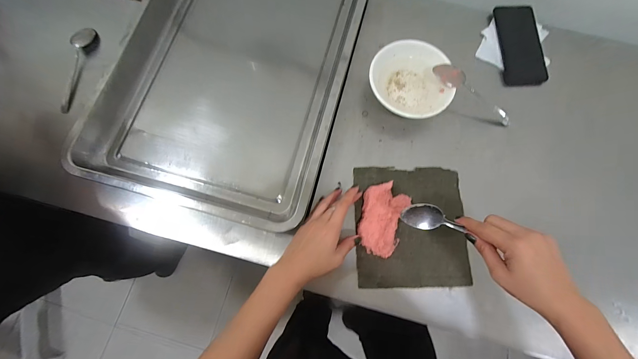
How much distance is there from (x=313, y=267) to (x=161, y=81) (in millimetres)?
452

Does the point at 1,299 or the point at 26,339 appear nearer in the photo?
the point at 1,299

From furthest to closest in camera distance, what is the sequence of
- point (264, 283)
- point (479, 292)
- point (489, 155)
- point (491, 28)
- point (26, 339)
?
point (26, 339) > point (491, 28) > point (489, 155) > point (479, 292) > point (264, 283)

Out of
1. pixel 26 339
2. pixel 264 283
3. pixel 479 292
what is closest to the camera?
pixel 264 283

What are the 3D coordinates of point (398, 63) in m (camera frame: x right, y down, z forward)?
(0.144, -0.210, 0.500)

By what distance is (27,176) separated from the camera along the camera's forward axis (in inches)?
18.82

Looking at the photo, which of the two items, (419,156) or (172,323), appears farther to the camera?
(172,323)

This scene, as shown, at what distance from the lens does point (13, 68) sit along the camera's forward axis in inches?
20.59

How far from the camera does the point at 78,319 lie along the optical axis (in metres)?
1.115

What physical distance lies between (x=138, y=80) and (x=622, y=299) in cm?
88.7

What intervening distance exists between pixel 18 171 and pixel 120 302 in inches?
35.86

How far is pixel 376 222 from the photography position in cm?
42.7

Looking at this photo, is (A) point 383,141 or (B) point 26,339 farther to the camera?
(B) point 26,339

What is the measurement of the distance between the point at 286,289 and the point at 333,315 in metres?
0.908

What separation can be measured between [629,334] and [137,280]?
1.437m

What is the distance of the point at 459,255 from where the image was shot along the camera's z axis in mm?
438

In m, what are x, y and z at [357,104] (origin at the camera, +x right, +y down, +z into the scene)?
(0.071, -0.137, 0.504)

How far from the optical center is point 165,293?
1.186 m

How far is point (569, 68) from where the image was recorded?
1.666 feet

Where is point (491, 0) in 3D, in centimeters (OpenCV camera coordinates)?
(36.3, -37.6, 57.9)

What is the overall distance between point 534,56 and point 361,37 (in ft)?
1.094

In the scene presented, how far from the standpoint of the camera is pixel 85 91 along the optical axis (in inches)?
20.29

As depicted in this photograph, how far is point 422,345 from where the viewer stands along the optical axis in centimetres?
65.4
